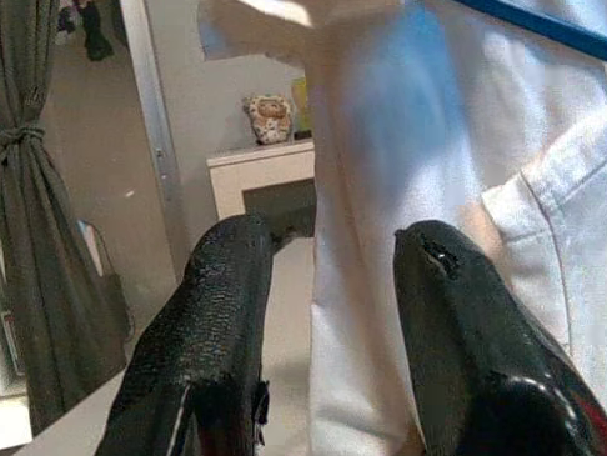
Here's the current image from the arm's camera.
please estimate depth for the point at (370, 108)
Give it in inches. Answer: Close to 8.9 in.
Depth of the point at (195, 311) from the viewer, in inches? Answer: The point at (195, 311) sits about 2.7 in away.
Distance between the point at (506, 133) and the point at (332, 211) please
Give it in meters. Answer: ~0.094 m
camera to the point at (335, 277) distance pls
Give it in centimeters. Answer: Looks like 27.8 cm.
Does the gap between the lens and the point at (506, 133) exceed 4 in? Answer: Yes
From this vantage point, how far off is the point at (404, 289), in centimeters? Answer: Roughly 9.2 cm.
